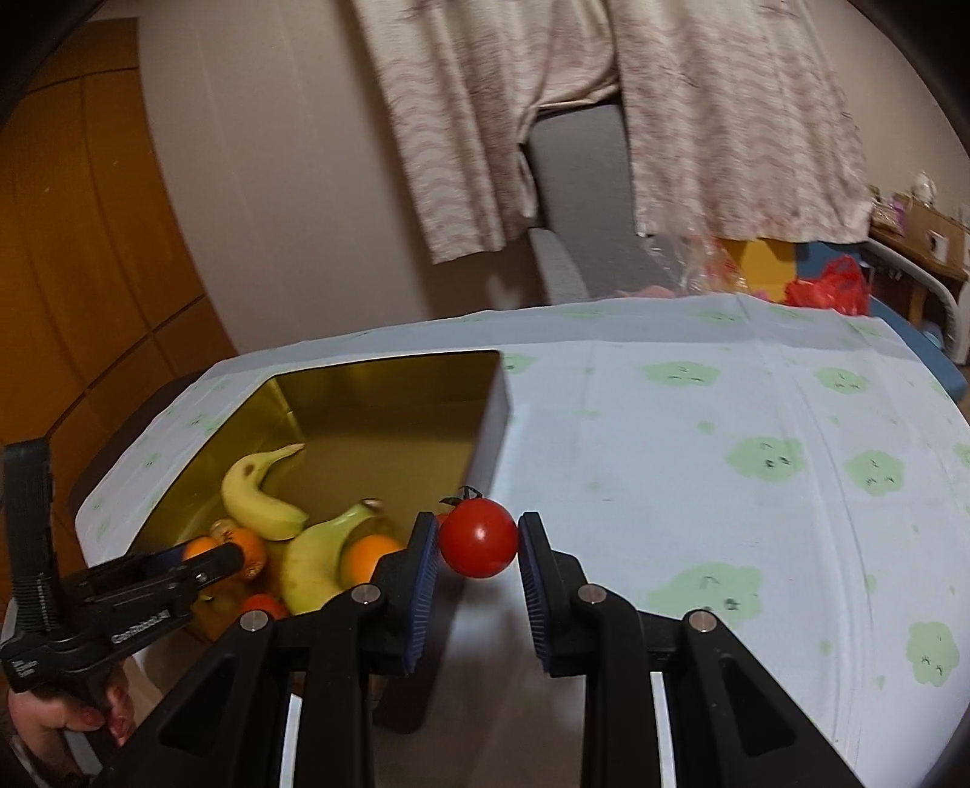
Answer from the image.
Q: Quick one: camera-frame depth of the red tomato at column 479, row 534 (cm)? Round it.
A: 11 centimetres
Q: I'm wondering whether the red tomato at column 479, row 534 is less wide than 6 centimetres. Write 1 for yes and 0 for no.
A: 1
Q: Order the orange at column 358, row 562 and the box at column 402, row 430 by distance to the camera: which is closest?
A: The orange
